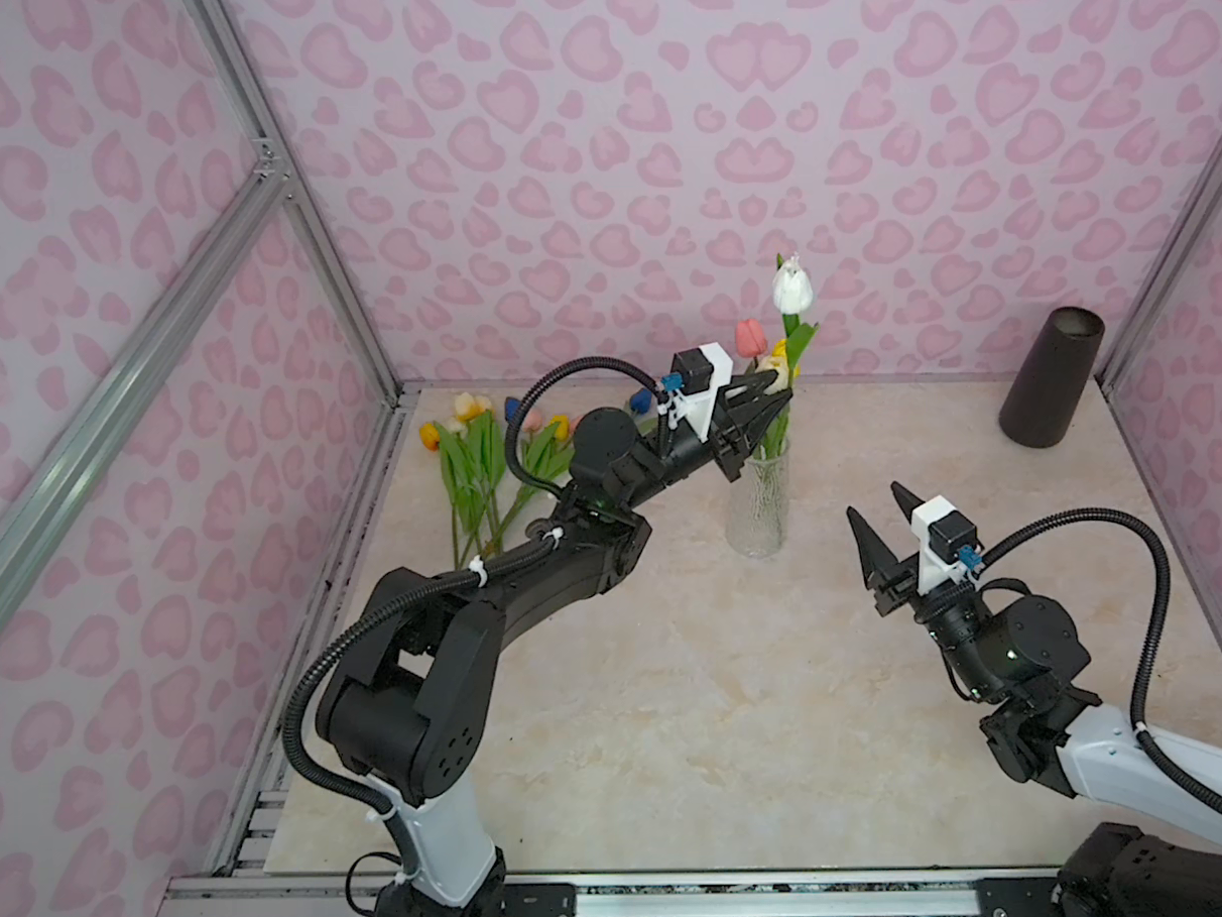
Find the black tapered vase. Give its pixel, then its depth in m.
(1059, 358), 1.034 m
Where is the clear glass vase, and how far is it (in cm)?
(757, 519), 101.2 cm
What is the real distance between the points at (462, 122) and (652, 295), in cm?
34.6
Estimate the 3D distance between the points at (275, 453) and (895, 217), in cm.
88.0
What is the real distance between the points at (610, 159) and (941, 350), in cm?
60.6
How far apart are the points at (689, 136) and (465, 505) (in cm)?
58.2
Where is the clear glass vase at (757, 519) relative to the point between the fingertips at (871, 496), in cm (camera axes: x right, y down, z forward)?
-9.5, 4.8, 27.2
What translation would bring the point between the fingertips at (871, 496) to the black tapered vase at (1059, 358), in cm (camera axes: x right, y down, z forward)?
32.0, -17.0, 29.4
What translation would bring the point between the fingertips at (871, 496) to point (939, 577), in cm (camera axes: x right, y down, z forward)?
4.6, 6.8, -6.6
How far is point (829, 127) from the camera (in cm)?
95.1
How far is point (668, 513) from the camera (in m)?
1.069
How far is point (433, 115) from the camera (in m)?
0.925
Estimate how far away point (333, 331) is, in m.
1.105
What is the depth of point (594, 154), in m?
0.970
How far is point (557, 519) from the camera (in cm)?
69.3
